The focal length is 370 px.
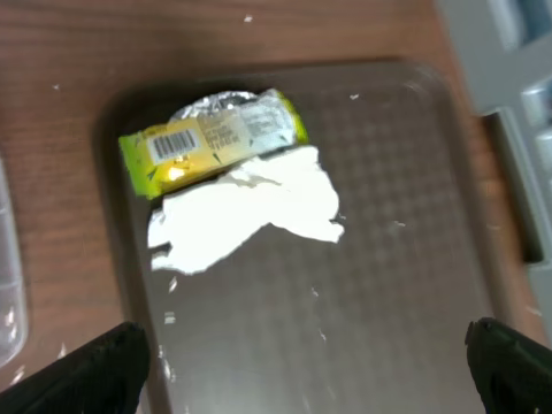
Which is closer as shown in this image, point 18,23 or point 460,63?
point 18,23

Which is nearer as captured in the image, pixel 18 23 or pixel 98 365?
pixel 98 365

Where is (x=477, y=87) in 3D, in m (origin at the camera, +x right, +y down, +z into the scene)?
(0.193, -0.114, 0.341)

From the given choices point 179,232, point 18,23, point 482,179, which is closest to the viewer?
point 179,232

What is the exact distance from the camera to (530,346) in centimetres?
7.0

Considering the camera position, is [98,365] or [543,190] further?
[543,190]

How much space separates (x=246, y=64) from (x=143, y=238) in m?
0.157

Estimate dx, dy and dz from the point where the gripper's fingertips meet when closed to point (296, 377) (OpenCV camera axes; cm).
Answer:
(0.8, 9.1, 17.6)

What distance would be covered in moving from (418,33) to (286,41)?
137 millimetres

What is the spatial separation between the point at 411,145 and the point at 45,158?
0.284 m

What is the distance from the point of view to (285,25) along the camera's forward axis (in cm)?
31.8

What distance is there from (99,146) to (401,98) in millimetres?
253

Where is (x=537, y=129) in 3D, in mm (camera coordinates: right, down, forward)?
(222, -66, 298)

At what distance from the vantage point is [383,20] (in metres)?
0.344

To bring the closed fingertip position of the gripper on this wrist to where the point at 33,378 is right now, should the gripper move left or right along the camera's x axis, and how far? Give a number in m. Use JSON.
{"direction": "left", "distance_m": 0.049}

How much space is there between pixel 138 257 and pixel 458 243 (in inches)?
10.44

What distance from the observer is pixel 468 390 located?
11.96 inches

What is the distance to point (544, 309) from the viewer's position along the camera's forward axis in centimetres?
32.6

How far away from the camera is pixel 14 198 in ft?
0.822

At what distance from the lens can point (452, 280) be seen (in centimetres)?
31.7

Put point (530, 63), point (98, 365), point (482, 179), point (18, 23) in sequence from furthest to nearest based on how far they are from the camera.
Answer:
point (482, 179)
point (530, 63)
point (18, 23)
point (98, 365)

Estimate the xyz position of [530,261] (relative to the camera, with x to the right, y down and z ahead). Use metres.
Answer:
(0.242, 0.052, 0.334)

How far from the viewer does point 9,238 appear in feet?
0.801

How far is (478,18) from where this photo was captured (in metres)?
0.325

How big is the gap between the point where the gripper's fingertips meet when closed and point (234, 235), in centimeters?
17.4

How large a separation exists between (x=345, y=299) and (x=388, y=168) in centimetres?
11.8

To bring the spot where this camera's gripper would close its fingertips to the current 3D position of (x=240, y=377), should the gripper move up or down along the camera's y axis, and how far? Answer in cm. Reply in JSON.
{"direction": "down", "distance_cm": 8.5}
